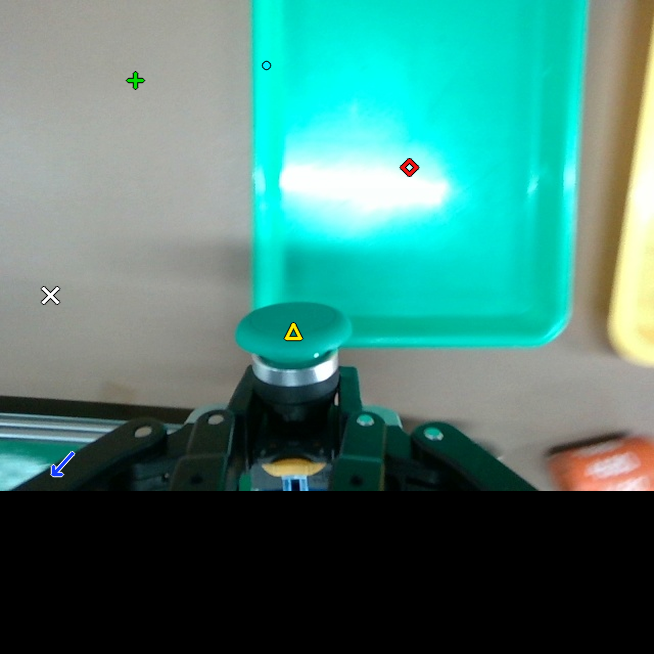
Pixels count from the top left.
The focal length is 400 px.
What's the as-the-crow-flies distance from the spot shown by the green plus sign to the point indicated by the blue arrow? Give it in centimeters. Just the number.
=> 30.9
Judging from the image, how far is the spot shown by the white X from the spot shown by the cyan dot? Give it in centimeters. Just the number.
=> 26.2
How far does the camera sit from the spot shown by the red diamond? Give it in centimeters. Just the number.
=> 32.8
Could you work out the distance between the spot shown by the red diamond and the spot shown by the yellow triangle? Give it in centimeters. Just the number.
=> 22.6
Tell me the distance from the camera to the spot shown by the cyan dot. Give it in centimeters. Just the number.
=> 30.3
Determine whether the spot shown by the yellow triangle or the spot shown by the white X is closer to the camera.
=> spot shown by the yellow triangle
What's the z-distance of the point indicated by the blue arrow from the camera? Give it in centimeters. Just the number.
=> 9.4
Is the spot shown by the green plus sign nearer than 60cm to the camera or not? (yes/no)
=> yes
